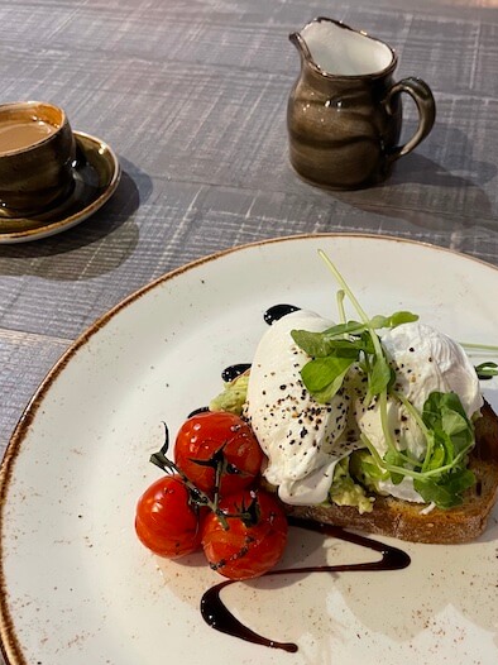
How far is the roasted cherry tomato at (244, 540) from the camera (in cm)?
25.8
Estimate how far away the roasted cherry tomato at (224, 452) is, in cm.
27.0
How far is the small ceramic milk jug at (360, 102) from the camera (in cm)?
41.9
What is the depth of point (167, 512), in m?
0.262
